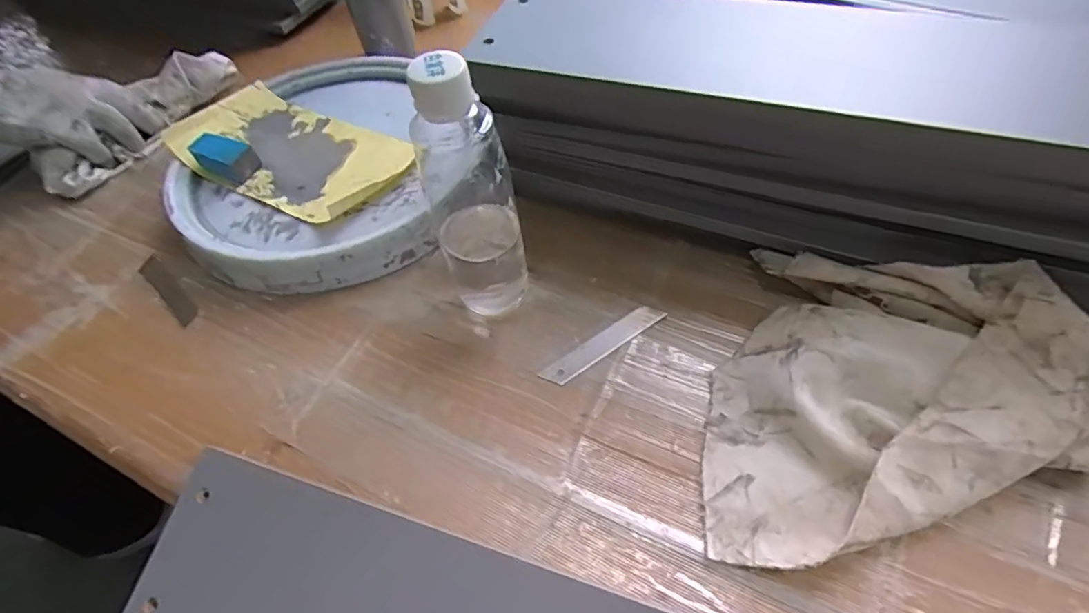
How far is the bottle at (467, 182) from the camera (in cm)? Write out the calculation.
Opposite edges: (430, 51), (507, 312)
True span ≈ 17.6 cm
Apparent span = √((507 − 430)² + (312 − 51)²) = 272 px
Focal length ≈ 550 px
Depth = focal length × true span / apparent span = 550 × 17.6 / 272 = 35.6 cm
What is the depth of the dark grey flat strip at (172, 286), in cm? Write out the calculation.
Opposite edges: (146, 260), (193, 320)
True span ≈ 6.3 cm
Apparent span = √((193 − 146)² + (320 − 260)²) = 76 px
Depth = focal length × true span / apparent span = 550 × 6.3 / 76 = 45.6 cm
